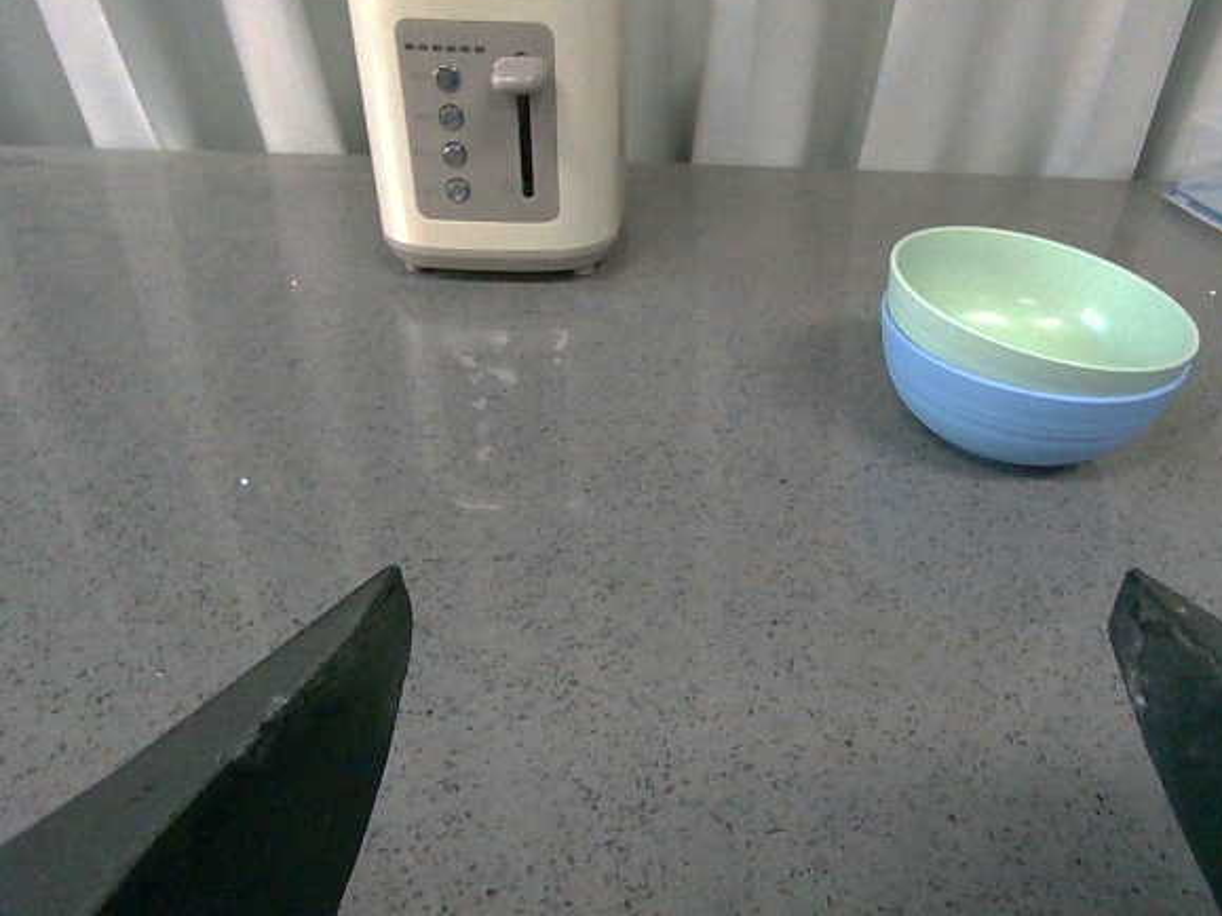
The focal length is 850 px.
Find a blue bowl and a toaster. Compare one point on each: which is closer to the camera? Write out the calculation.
Blue bowl: pixel (1001, 421), depth ≈ 34.9 cm
Toaster: pixel (490, 39), depth ≈ 44.8 cm
Depths: 34.9 < 44.8
Closer: blue bowl
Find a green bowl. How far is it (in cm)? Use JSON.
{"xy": [1020, 309], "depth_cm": 44.2}
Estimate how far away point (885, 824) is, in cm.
23.6
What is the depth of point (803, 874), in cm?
22.3
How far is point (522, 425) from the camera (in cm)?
40.2
